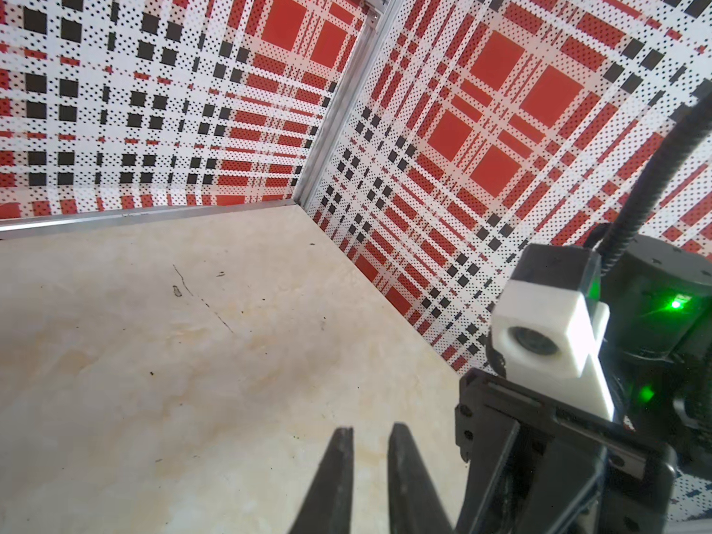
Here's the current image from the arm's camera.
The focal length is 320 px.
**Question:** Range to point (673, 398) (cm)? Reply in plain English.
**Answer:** As far as I can tell, point (673, 398) is 19.8 cm from the camera.

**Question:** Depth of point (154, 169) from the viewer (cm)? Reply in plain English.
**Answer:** The depth at point (154, 169) is 58.2 cm.

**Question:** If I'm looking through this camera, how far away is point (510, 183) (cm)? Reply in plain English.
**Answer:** The depth of point (510, 183) is 59.6 cm.

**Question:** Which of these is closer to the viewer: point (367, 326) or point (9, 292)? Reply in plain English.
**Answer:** Between point (367, 326) and point (9, 292), the lens is nearest to point (9, 292).

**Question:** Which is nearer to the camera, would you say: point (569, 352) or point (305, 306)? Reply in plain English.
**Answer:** Point (569, 352) and point (305, 306) differ in depth, and the closer of them is point (569, 352).

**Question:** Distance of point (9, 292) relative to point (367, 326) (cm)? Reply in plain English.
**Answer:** A straight line from point (367, 326) to point (9, 292) would be 49.7 cm long.

